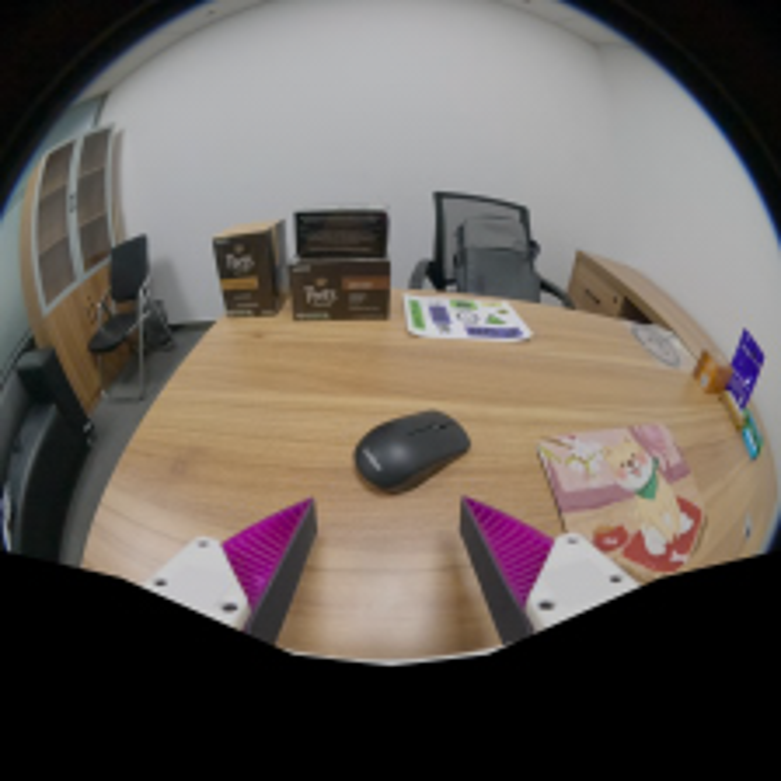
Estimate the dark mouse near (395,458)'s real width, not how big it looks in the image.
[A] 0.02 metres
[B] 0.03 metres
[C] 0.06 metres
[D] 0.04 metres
C
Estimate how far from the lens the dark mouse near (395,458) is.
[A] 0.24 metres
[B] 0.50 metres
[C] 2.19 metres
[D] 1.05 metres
A
